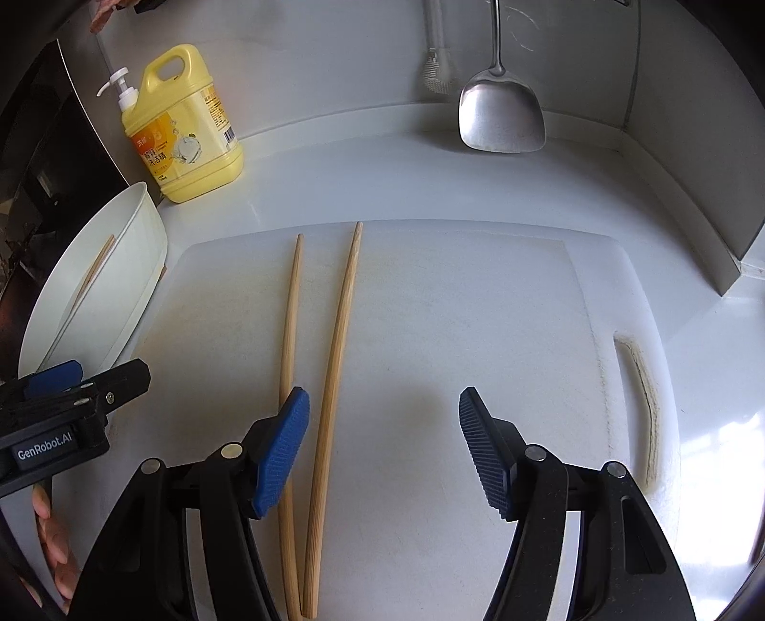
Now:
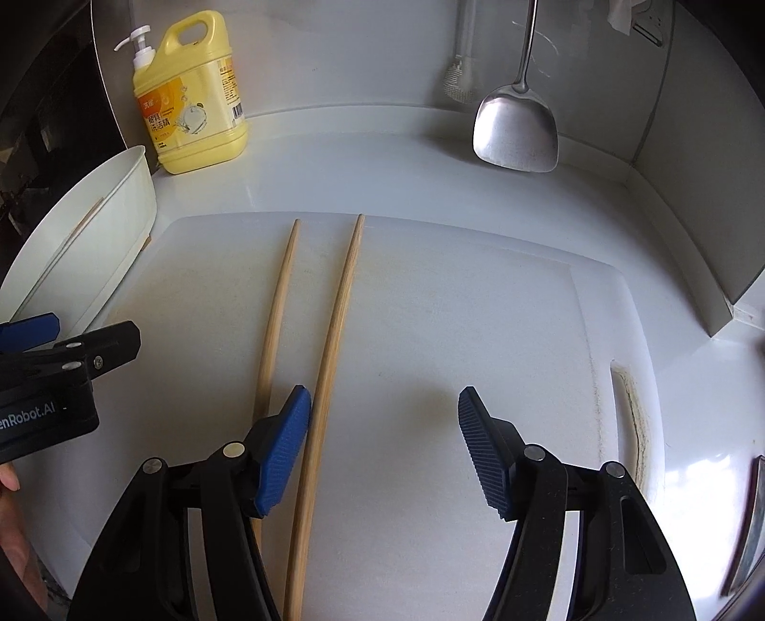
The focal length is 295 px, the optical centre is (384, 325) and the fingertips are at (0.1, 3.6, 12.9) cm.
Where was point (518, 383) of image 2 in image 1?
[517, 363]
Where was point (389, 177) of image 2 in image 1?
[383, 179]
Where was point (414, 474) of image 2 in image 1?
[420, 464]
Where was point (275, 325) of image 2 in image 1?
[291, 334]
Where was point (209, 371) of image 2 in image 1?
[234, 382]
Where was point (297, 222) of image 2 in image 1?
[300, 236]
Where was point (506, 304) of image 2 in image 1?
[502, 288]
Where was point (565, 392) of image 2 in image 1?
[567, 367]
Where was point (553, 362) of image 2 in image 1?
[553, 339]
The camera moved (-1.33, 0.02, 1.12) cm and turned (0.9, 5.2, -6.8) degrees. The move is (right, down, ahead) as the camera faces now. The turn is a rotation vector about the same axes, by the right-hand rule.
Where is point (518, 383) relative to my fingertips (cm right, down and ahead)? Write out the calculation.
Match in image 1: (517, 363)
Lens distortion: small
Without the rotation = (517, 363) rotated by (-0.9, -5.2, 6.8) degrees = (481, 380)
Shift in x = 481 - 518 = -37 px
Pixels from centre = 481 - 384 = 97 px
Depth = (focal length * move right - pixels from centre * move ahead) / shift = (295 * (-1.33) - 97 * 1.12) / (-37) = (-392.35 - 108.64) / (-37) = -500.99 / (-37) = 13.5 cm
Right of the camera: about 6.7 cm
Down from the camera: about 2.9 cm
Offset = (right, down, depth) - fingertips = (6.7, 2.9, 13.5) - (0.1, 3.6, 12.9) = (6.6, -0.7, 0.6) cm
If I closed now, would that point be between the fingertips? no
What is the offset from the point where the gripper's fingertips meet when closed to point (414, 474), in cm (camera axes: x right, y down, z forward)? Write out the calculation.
Match in image 1: (420, 464)
Lens distortion: small
Without the rotation = (420, 464) rotated by (-0.9, -5.2, 6.8) degrees = (376, 471)
Shift in x = 376 - 414 = -38 px
Pixels from centre = 376 - 384 = -8 px
Depth = (focal length * move right - pixels from centre * move ahead) / shift = (295 * (-1.33) - (-8) * 1.12) / (-38) = (-392.35 - (-8.96)) / (-38) = -383.39 / (-38) = 10.1 cm
Right of the camera: about 1.1 cm
Down from the camera: about 5.6 cm
Offset = (right, down, depth) - fingertips = (1.1, 5.6, 10.1) - (0.1, 3.6, 12.9) = (1.0, 2.0, -2.8) cm
If I closed now, would that point be between the fingertips? maybe
